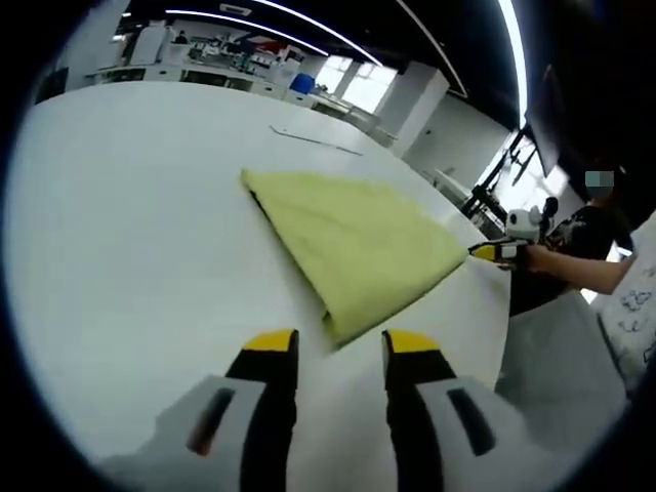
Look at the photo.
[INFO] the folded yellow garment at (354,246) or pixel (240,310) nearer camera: Pixel (240,310).
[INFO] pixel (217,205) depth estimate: 177 millimetres.
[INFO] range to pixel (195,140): 242 millimetres.
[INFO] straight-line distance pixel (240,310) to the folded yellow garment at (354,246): 137 millimetres.
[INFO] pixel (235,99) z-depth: 536 millimetres.
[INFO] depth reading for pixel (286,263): 169 millimetres.
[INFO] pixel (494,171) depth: 851 millimetres.
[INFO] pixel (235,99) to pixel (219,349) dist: 730 millimetres.
